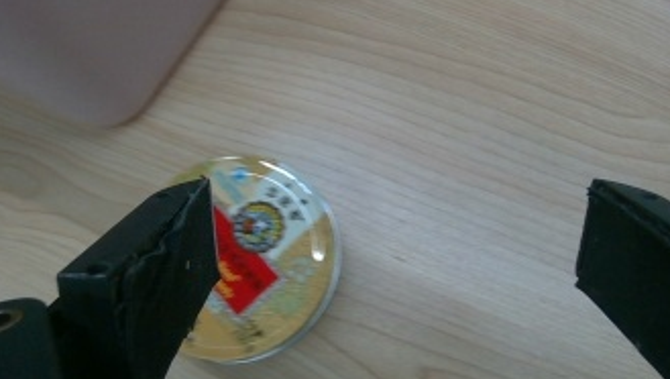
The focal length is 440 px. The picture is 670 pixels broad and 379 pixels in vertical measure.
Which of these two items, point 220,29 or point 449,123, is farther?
point 220,29

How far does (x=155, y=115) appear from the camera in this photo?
7.80 inches

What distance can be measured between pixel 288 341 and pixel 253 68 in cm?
12.1

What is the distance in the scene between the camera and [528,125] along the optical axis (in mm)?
182

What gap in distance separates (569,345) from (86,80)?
0.195 m

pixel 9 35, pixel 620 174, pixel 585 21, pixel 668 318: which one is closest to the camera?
pixel 668 318

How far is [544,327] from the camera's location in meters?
0.158

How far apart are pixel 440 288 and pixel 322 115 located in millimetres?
86

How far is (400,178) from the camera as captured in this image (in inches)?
7.07

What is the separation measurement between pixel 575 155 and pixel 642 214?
0.113 metres

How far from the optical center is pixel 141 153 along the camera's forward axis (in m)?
0.193

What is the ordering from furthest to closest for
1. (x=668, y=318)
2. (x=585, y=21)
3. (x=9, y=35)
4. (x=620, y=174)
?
(x=585, y=21) > (x=620, y=174) > (x=9, y=35) > (x=668, y=318)

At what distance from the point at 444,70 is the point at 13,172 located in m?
0.192

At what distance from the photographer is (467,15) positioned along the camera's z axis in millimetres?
201

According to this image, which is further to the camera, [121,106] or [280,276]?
[121,106]

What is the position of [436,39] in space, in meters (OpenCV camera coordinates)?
(0.047, -0.069, 0.198)

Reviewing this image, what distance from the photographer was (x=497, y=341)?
0.158m

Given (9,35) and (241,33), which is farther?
(241,33)

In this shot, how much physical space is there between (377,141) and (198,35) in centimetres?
10.1

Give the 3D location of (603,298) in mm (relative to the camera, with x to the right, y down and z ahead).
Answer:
(53, 21, 84)

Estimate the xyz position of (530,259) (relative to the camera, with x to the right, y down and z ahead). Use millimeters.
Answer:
(74, 27, 165)

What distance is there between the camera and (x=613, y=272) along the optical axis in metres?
0.081

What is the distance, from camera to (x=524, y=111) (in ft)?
0.603
